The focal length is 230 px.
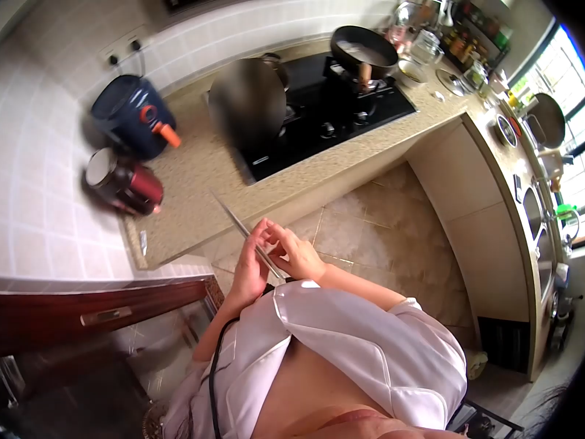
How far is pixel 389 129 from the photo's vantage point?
29.40 inches

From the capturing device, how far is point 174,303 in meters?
0.88

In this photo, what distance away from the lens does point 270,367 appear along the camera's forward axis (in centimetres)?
22.1

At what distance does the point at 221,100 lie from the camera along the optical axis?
0.66 m

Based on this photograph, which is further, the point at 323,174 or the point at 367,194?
the point at 367,194

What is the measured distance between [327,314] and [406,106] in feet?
3.34

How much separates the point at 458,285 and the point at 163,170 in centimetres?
206.7

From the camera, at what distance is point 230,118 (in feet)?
2.15

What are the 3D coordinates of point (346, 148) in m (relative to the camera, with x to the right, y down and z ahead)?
(0.183, -0.233, 0.708)

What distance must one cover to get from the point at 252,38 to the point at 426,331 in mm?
1011

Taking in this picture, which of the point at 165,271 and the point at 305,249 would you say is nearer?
the point at 305,249

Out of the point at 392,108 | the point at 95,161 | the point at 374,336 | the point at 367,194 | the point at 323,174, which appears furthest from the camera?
the point at 367,194

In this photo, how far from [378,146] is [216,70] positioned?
0.69 metres

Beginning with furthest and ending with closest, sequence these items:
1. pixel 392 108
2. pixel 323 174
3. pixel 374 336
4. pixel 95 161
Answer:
pixel 392 108 > pixel 323 174 > pixel 95 161 > pixel 374 336

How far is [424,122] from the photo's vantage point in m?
0.75

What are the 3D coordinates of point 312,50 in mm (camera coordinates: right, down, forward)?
(112, -753, 802)

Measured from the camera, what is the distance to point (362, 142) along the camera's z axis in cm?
72.1

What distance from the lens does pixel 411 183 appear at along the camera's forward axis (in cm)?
170.0

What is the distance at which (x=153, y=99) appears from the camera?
50.4 cm

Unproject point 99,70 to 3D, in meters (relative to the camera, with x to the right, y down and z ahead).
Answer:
(-0.612, -0.492, 0.403)

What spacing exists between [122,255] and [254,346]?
501 millimetres

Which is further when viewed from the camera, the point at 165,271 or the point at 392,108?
the point at 392,108

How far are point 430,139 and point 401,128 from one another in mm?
784
